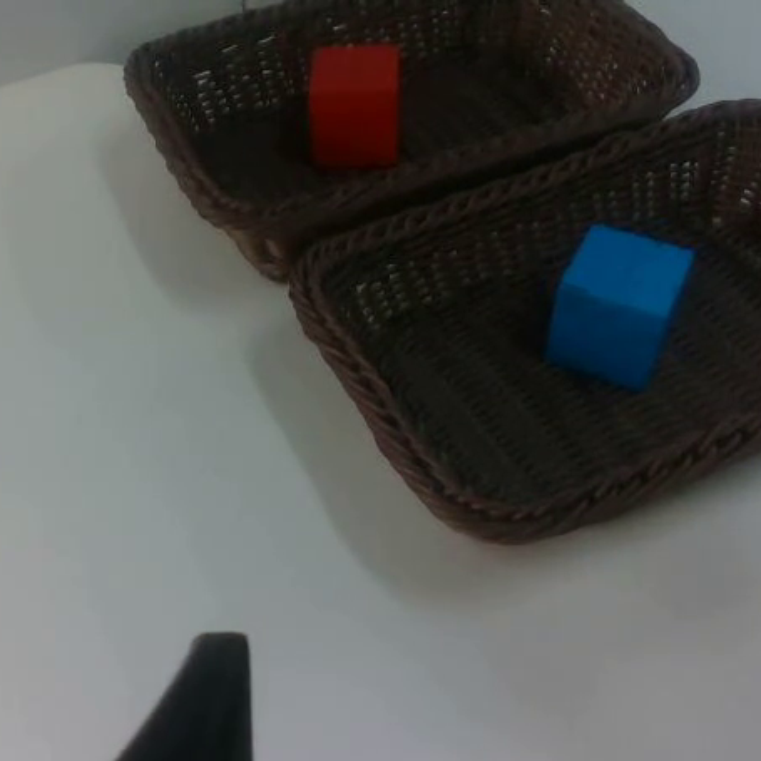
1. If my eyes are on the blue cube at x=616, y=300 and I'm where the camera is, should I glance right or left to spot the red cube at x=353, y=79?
left
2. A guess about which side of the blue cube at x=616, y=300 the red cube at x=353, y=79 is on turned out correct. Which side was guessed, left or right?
left
